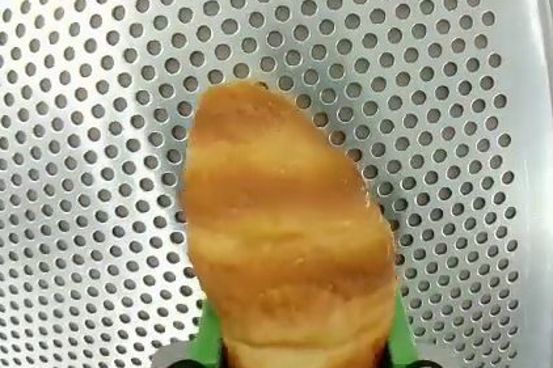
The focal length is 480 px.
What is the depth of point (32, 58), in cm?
13.9
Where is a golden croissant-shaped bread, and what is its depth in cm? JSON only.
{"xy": [291, 248], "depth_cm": 10.8}
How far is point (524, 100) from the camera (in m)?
0.150
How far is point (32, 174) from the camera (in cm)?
15.2
